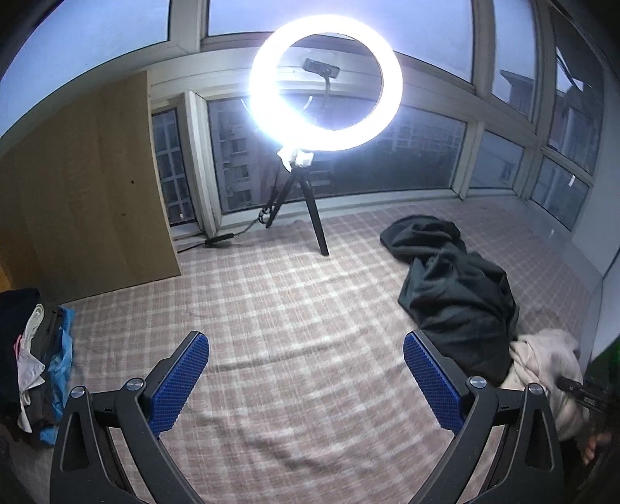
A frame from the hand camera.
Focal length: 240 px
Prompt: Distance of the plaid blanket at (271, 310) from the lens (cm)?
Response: Close to 39 cm.

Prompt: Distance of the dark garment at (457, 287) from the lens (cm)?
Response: Close to 33 cm.

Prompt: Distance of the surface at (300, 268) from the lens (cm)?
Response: Close to 47 cm.

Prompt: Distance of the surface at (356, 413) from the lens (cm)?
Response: Close to 26 cm.

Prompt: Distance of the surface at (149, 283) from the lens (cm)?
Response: Close to 41 cm.

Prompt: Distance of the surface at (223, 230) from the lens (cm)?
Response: Close to 55 cm.

